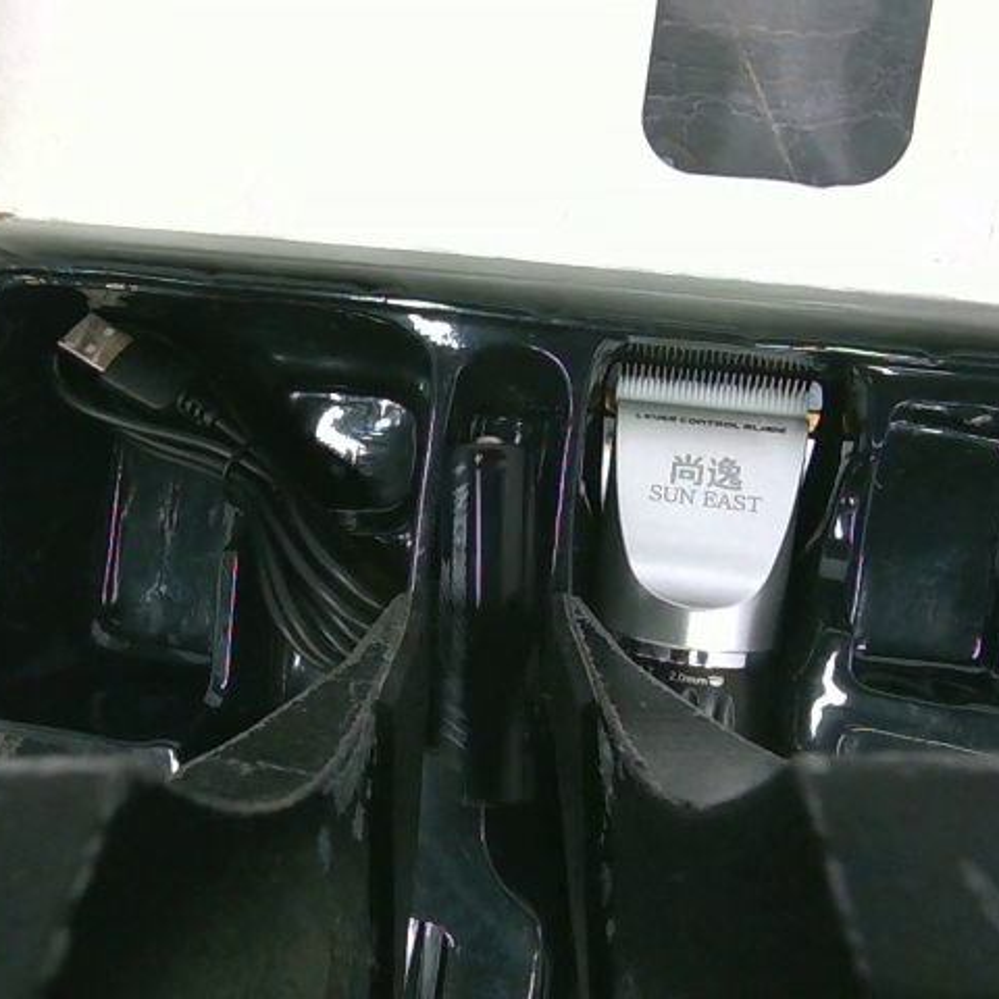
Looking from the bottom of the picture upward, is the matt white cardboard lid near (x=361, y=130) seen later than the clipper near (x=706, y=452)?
yes
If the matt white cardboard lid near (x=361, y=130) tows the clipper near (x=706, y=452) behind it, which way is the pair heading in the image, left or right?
left
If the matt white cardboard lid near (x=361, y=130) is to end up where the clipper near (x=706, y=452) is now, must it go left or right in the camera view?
right
